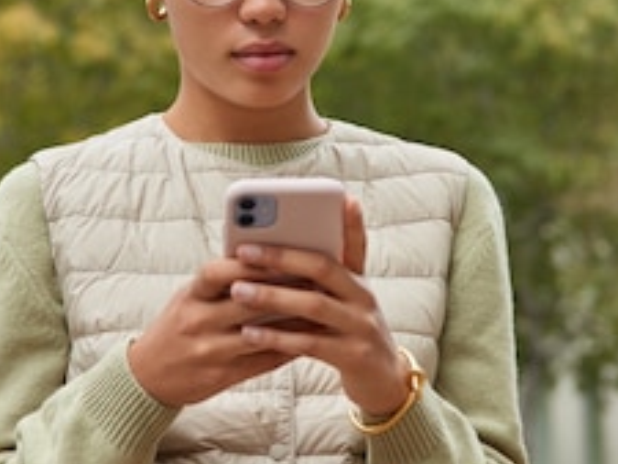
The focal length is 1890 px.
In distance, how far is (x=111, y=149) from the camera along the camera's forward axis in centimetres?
222

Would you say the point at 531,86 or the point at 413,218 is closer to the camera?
the point at 413,218

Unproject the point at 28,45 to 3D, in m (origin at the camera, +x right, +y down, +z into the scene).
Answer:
(-2.54, -1.69, 17.00)

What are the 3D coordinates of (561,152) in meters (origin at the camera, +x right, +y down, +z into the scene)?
(3.01, -0.95, 22.61)

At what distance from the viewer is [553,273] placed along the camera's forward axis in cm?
2428

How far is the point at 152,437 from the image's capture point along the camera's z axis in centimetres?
193

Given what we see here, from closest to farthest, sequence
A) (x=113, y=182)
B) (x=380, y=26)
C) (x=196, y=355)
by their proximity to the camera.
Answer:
(x=196, y=355), (x=113, y=182), (x=380, y=26)

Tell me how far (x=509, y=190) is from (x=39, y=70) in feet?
22.4

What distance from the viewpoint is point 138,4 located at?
59.8 ft

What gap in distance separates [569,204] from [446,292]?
66.8ft

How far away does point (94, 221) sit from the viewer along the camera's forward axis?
7.07ft

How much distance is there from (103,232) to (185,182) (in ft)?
0.37

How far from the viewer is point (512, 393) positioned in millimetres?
2226

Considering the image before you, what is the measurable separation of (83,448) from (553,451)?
3645 cm

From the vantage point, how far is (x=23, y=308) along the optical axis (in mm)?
2136

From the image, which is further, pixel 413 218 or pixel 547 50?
pixel 547 50

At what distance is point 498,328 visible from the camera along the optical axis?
2223 mm

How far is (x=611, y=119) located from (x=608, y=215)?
1.20 m

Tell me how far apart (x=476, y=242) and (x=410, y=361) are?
35cm

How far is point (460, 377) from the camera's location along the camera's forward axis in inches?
86.8

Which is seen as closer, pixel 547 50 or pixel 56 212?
pixel 56 212

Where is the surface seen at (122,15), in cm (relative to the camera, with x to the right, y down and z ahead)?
(-176, -205, 1771)

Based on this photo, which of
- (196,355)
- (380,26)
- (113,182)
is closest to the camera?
(196,355)
